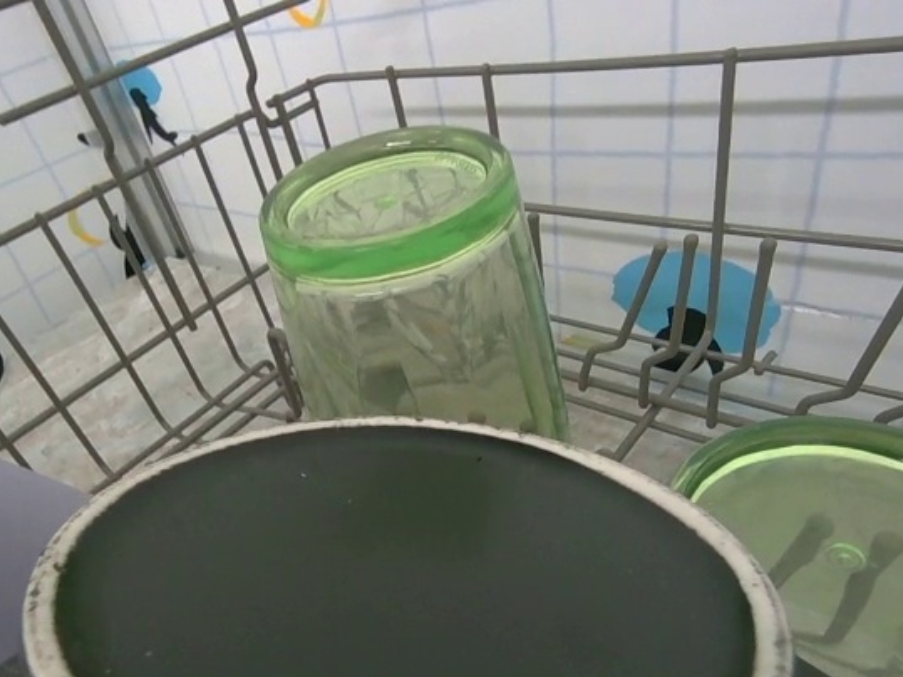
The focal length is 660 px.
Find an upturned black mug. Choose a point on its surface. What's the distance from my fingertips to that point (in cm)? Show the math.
Where the fingertips would meet: pixel (397, 642), depth ≈ 9.5 cm
Upturned black mug: pixel (411, 604), depth ≈ 7.0 cm
Ahead = object depth − fingertip depth = 7.0 − 9.5 = -2.5 cm
Right of the fingertips ≈ 0.1 cm
Down from the fingertips ≈ -1.3 cm
Distance = √(ahead² + right² + down²) = √((-2.5)² + 0.1² + (-1.3)²) = 2.8 cm
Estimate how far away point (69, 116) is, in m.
0.643
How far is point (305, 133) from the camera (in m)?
0.495
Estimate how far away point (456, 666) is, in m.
0.061
